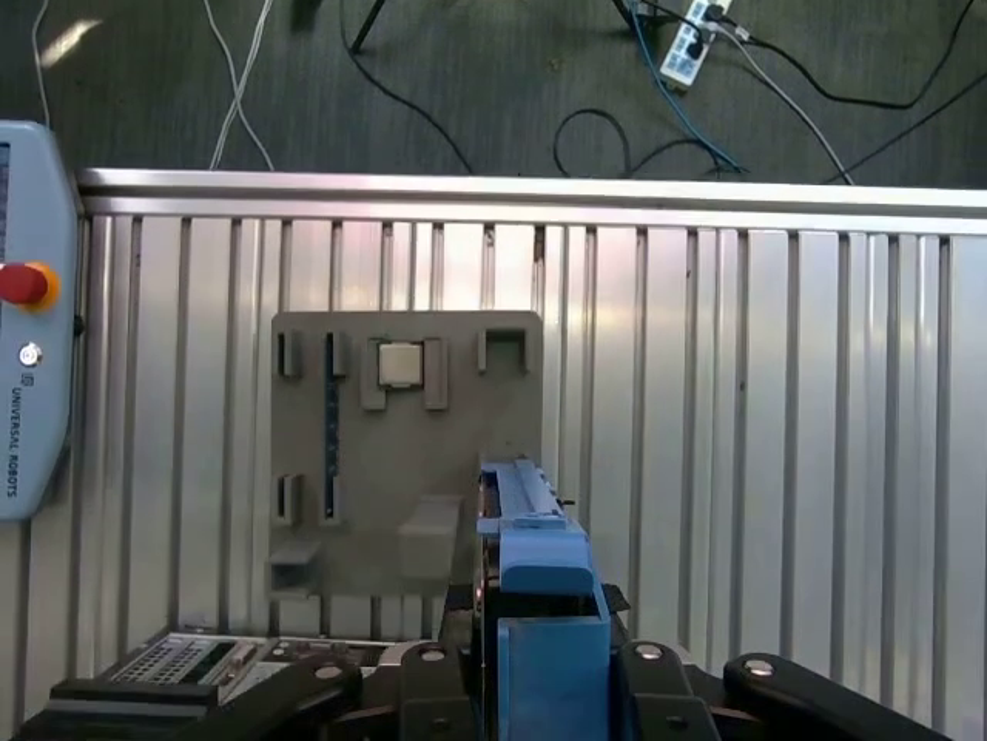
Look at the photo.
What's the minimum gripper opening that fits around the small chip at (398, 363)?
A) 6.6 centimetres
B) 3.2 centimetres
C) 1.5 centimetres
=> B
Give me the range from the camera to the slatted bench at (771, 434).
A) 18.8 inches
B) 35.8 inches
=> A
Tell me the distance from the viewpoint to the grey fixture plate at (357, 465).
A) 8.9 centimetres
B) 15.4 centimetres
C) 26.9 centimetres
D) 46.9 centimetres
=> D
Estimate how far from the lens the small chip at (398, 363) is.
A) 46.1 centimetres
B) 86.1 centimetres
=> A
